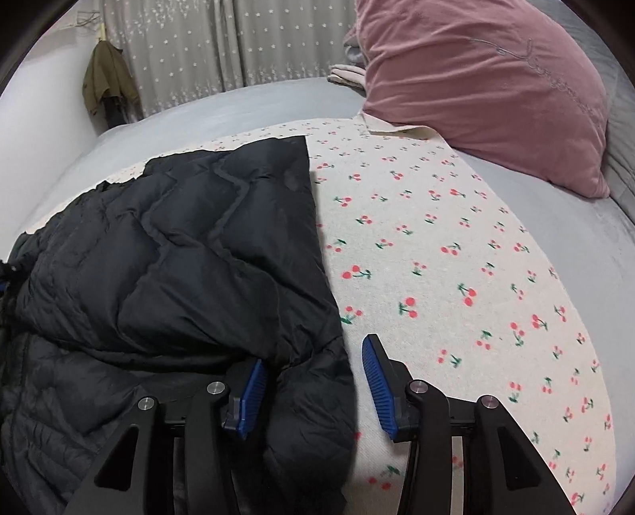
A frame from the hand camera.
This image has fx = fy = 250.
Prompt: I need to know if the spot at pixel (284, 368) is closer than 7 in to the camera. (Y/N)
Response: Y

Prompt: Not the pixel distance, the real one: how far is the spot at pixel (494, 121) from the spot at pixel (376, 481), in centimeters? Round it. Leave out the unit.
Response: 41

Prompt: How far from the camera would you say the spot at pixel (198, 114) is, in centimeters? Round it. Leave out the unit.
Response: 64

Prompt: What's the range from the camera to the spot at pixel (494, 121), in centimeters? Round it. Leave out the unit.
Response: 25

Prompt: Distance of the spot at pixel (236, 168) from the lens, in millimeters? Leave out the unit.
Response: 178

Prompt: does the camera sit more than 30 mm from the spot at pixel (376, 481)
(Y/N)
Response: Y

